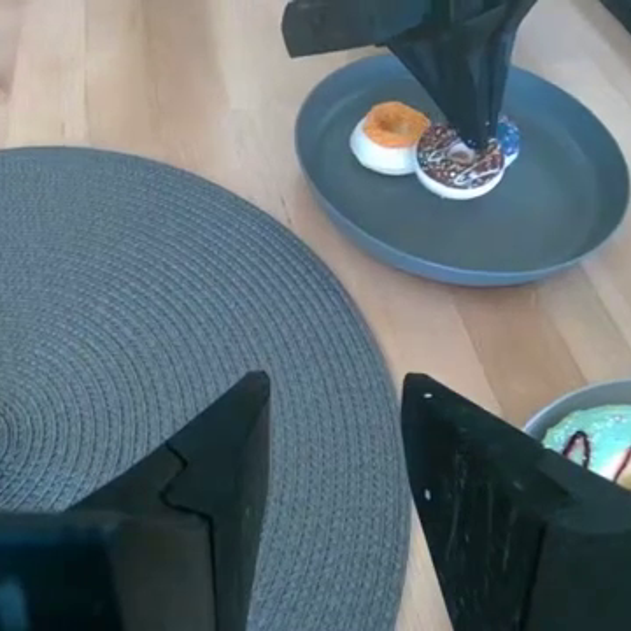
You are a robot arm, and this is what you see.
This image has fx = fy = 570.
Going by the picture, should the grey plate located at [507, 237] be shifted left or right to make it less off-centre? Answer in JSON.
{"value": "left"}
With pixel x increasing to the right, is the grey plate located at [507, 237]'s x-coordinate minus the image centre's x negative or positive? Answer in JSON.
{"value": "positive"}
